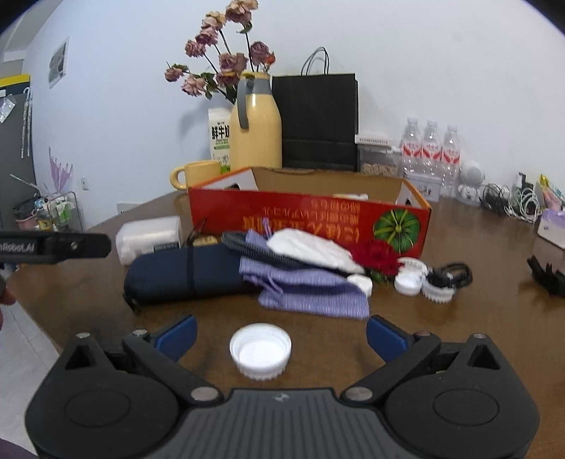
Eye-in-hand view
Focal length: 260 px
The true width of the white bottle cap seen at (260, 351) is 1.6 in.
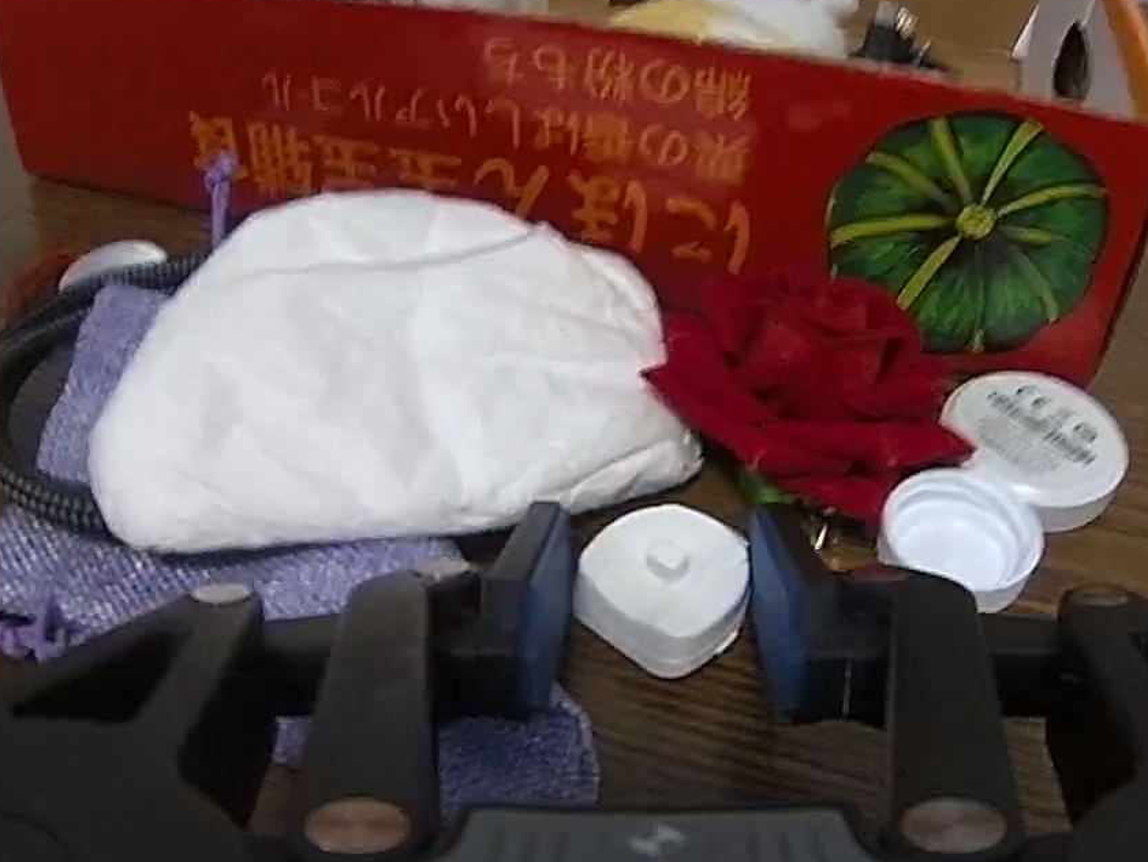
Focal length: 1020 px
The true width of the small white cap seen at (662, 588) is 1.1 in.
